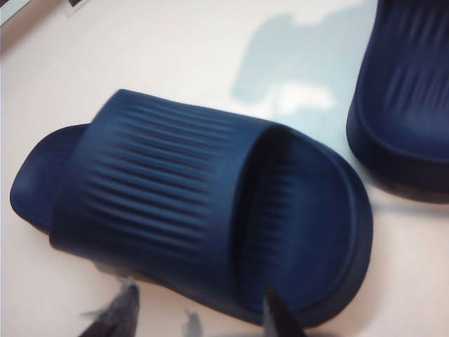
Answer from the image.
### To tow the slipper at (223, 205) farther from the ribbed strap at (147, 198), which way should the robot drag it, right or left?
right

### If a strip of tape covers one side edge of the picture far enough to hide the slipper at (223, 205) but not the ribbed strap at (147, 198), which edge is it on: left or right?
right

